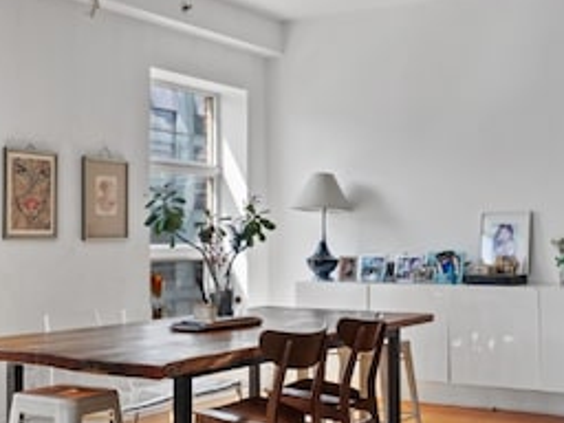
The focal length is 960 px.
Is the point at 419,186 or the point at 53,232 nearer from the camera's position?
the point at 53,232

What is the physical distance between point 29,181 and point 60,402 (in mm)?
2471

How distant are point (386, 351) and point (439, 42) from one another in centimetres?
280

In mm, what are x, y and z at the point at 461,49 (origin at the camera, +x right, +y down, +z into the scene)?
(1292, -1165, 6963)

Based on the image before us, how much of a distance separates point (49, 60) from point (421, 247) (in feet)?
9.86

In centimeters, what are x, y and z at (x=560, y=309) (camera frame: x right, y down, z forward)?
(177, 62, 610)

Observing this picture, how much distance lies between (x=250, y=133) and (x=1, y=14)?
8.59 ft

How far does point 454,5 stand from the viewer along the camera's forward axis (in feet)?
23.0

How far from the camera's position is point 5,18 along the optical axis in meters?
5.50

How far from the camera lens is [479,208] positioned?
6.86m

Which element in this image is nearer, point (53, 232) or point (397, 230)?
point (53, 232)

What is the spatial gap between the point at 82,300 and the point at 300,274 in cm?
219

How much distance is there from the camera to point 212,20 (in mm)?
6978

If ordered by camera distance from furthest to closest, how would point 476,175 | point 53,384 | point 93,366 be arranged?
point 476,175, point 53,384, point 93,366

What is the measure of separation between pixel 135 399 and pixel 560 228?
10.9 feet

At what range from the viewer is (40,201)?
5.67 meters

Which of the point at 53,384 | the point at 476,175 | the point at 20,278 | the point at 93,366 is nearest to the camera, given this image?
the point at 93,366

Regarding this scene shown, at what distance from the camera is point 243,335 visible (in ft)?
13.8

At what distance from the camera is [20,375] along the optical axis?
3.93 meters

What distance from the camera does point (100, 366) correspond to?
3329mm

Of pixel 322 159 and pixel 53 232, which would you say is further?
pixel 322 159

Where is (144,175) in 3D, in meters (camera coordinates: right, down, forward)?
(-0.94, -0.25, 6.50)

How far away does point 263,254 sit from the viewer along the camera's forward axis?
25.6 ft
